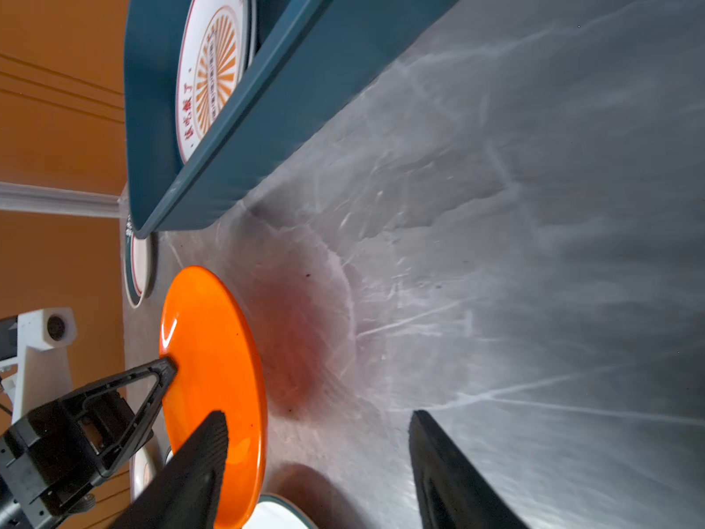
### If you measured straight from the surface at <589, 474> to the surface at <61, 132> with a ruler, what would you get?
76.3 cm

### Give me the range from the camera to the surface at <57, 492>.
17.9 cm

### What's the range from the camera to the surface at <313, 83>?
13.5 cm

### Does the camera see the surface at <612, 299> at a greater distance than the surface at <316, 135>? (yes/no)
no

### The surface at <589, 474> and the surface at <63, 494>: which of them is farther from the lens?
the surface at <63, 494>

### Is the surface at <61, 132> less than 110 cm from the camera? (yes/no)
yes

